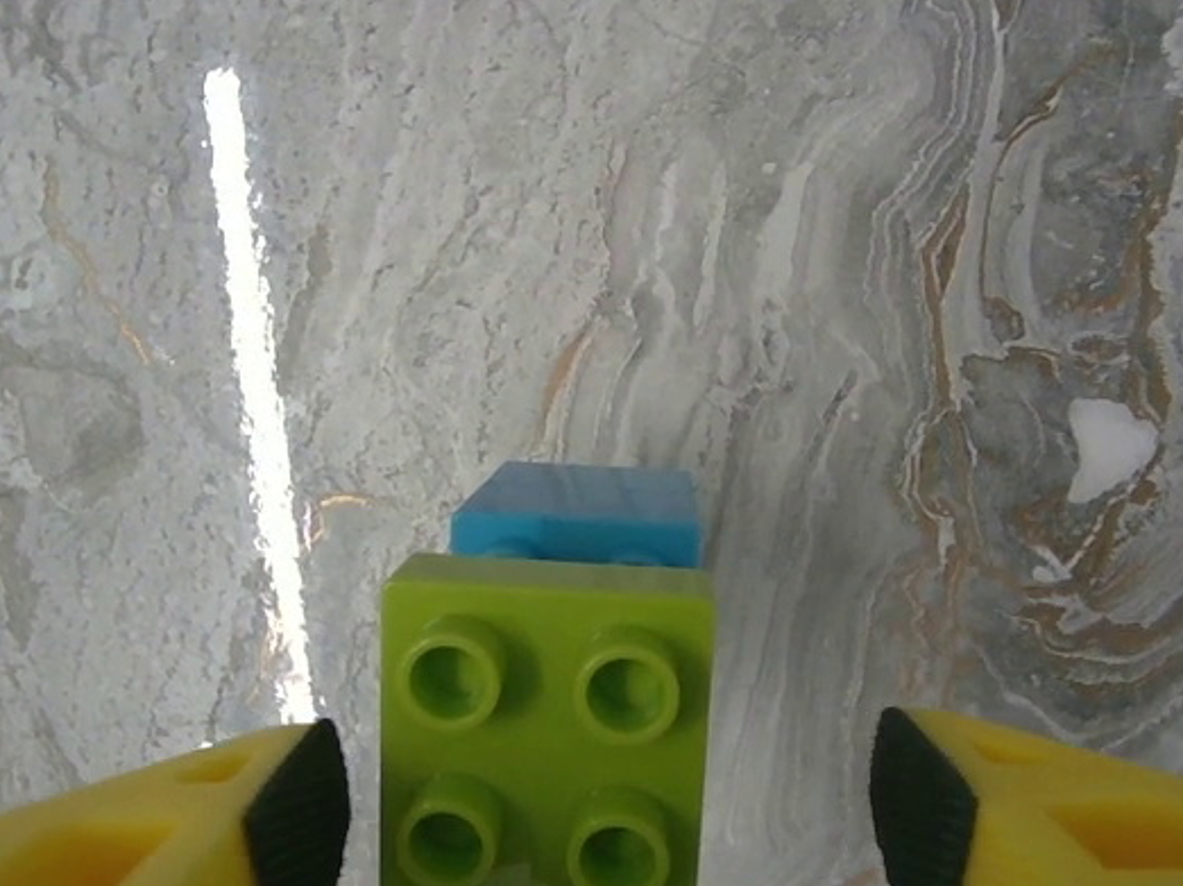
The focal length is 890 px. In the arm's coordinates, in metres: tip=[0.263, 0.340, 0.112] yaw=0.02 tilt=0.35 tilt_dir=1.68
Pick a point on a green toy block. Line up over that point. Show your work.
Green toy block: pixel (549, 785)
Spot straight below the gripper: (606, 757)
Gap right in the picture: about -0.006 m
Gap up in the picture: about 0.002 m
Picture right, in the arm's axes = (cos(yaw), sin(yaw)) = (cos(0.02), sin(0.02)) = (1.000, 0.020)
Picture up, in the arm's axes = (-sin(yaw), cos(yaw)) = (-0.020, 1.000)
Move = gap right * picture right + gap up * picture up = -0.006 * (1.000, 0.020) + 0.002 * (-0.020, 1.000) = (-0.006, 0.002) m
Goal = tip + move = (0.263, 0.340) + (-0.006, 0.002) = (0.257, 0.342) m
Length of the move = sqrt((-0.006)^2 + 0.002^2) = 0.006 m
Lined up before moving (within 0.02 m)? 0.006 < 0.02, so yes
